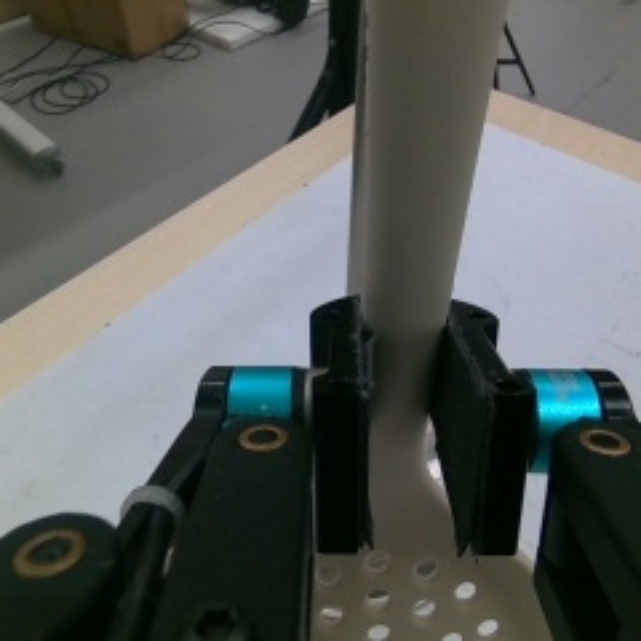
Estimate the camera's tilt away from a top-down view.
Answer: Around 42°.
